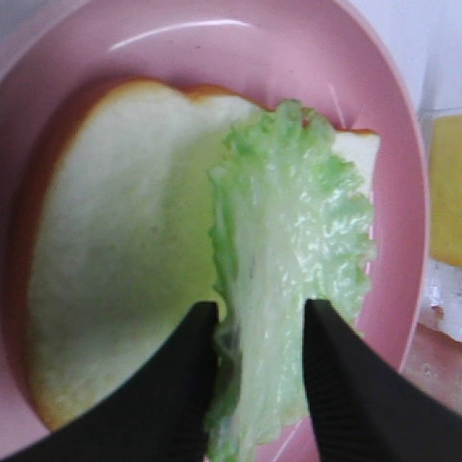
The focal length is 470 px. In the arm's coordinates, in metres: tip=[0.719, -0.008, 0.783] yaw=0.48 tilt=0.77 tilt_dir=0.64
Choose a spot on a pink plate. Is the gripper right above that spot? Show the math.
Pink plate: at (313, 52)
Going straight down, the gripper lands at: (258, 334)
Error right in the image ~ 0.064 m
Error up in the image ~ 0.073 m
Image right, in the arm's axes = (cos(yaw), sin(yaw)) = (cos(0.48), sin(0.48)) = (0.887, 0.462)
Image up, in the arm's axes = (-sin(yaw), cos(yaw)) = (-0.462, 0.887)
Move = error right * image right + error up * image up = 0.064 * (0.887, 0.462) + 0.073 * (-0.462, 0.887) = (0.023, 0.094) m
Goal = tip + move = (0.719, -0.008) + (0.023, 0.094) = (0.742, 0.086) m
Distance to move = sqrt(0.023**2 + 0.094**2) = 0.097 m
Lined up (within 0.02 m)? 0.097 >= 0.02, so no
